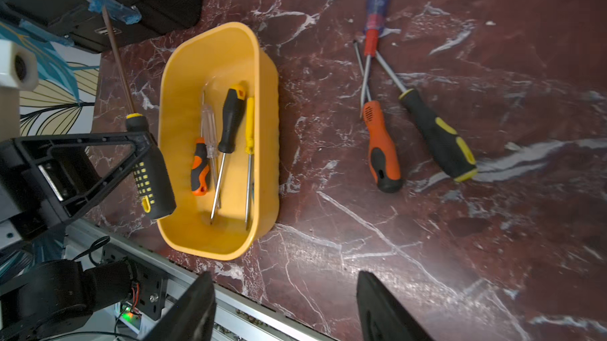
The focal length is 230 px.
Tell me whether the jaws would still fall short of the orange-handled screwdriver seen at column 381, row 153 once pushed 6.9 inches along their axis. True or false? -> False
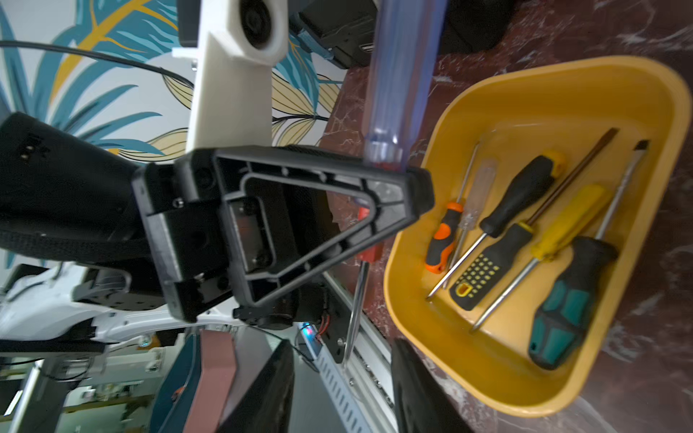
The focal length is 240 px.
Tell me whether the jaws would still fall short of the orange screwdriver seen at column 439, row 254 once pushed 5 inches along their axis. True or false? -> True
